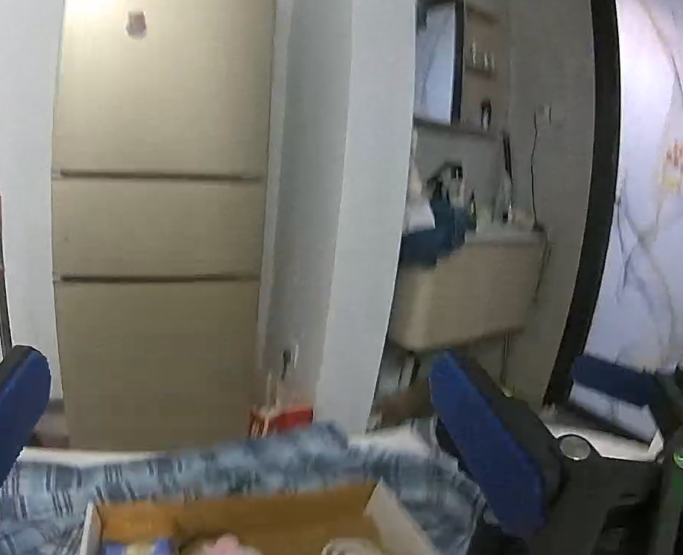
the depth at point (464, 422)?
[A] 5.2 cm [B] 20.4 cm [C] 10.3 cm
C
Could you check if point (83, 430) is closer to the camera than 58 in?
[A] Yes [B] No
A
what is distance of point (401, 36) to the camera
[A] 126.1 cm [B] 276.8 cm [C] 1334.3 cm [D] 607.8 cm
A
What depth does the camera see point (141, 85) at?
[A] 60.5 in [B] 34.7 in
B
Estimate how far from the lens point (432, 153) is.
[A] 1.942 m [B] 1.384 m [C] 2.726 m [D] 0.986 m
A
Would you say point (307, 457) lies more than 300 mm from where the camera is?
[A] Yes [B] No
A
